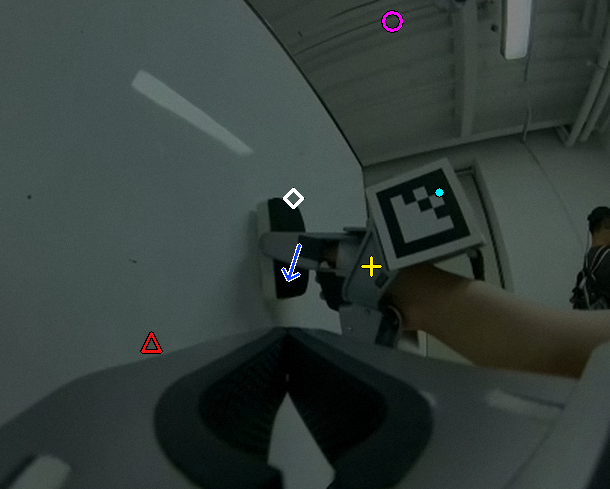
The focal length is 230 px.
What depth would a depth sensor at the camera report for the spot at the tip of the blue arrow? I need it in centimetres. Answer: 24.4
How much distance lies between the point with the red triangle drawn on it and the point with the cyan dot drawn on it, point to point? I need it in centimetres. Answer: 22.6
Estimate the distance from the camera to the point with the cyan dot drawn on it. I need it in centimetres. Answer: 14.1
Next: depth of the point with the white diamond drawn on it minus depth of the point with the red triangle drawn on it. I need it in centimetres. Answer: 19.1
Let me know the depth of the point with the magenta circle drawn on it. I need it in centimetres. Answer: 98.5
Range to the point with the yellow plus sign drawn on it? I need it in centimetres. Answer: 16.2
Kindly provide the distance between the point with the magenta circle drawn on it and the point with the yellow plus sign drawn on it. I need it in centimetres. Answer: 168.2
